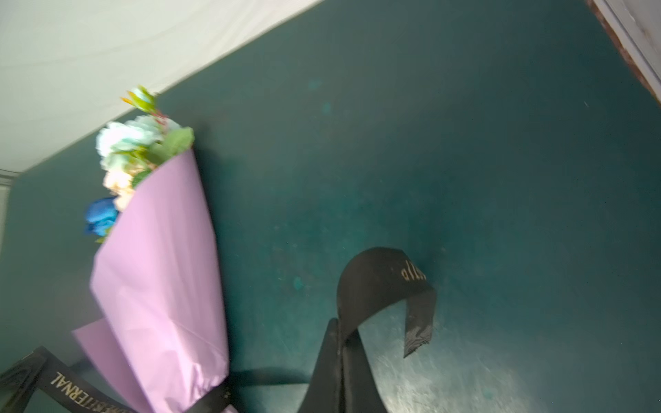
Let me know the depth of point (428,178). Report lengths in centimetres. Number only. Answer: 26.1
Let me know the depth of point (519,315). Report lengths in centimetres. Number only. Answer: 21.1
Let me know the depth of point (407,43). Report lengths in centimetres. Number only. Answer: 30.4
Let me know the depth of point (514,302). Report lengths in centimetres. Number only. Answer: 21.4
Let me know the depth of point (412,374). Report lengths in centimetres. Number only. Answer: 22.9
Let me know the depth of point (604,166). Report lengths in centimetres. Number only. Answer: 21.3
